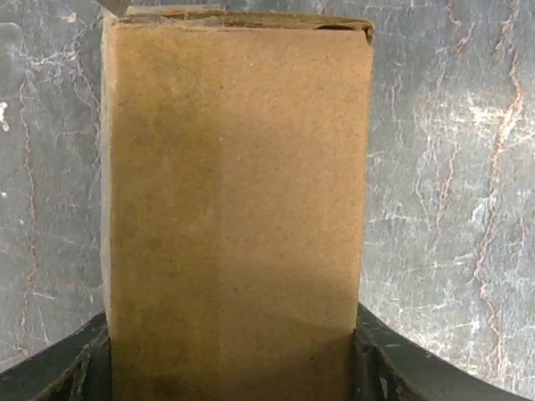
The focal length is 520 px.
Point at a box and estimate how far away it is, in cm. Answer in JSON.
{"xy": [236, 112], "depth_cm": 9.6}
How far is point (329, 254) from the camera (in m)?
0.102
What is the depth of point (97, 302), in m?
0.207
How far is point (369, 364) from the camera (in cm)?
9.9
